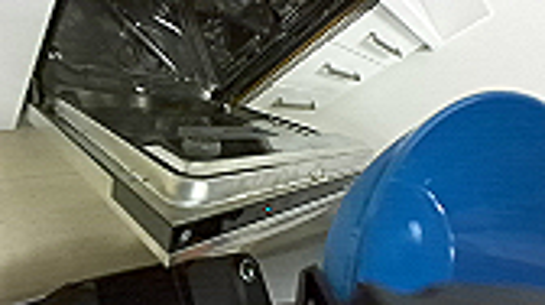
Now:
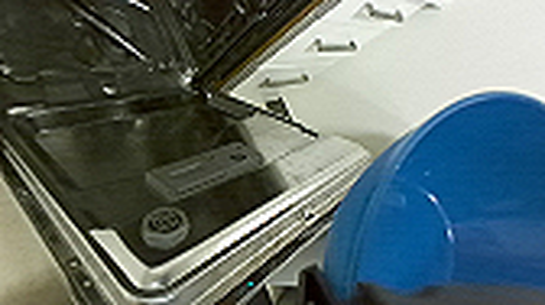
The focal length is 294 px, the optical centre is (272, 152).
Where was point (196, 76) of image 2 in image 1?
[216, 90]
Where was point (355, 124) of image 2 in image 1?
[357, 152]
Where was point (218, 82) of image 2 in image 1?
[236, 96]
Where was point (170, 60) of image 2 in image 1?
[194, 74]
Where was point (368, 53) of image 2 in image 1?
[370, 87]
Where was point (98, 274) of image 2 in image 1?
[138, 169]
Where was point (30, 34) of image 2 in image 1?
[84, 35]
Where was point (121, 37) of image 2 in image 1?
[158, 49]
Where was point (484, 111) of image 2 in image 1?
on the gripper
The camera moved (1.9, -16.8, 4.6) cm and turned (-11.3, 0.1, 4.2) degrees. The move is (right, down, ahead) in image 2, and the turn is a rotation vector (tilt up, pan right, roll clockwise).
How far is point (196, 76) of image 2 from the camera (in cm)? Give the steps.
In image 1: (216, 90)
Lens distortion: small
With the camera's turn undone = (216, 90) rotated by (11.3, -0.1, -4.2) degrees = (205, 31)
Shift in y = 31 − 76 = -45 px
Pixels from centre = 31 − 152 = -121 px
Depth = (focal length × move down − pixels from centre × move ahead) / shift = (294 × (-16.8) − (-121) × 4.6) / (-45) = (-4939.2 − (-556.6)) / (-45) = -4382.6 / (-45) = 97.4 cm
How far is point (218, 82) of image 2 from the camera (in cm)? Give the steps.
In image 1: (236, 96)
Lens distortion: small
With the camera's turn undone = (236, 96) rotated by (11.3, -0.1, -4.2) degrees = (227, 36)
Shift in y = 36 − 82 = -46 px
Pixels from centre = 36 − 152 = -116 px
Depth = (focal length × move down − pixels from centre × move ahead) / shift = (294 × (-16.8) − (-116) × 4.6) / (-46) = (-4939.2 − (-533.6)) / (-46) = -4405.6 / (-46) = 95.8 cm
